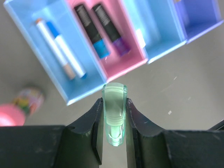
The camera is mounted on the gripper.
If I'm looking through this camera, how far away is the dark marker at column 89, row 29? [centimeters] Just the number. 25.4
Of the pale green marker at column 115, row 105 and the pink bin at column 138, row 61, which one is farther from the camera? pink bin
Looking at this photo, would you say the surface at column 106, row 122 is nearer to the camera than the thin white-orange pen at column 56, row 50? yes
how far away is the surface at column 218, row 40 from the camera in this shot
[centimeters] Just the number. 32.6
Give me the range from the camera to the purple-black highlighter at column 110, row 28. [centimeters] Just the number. 25.8
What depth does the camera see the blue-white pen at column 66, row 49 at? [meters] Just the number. 0.258
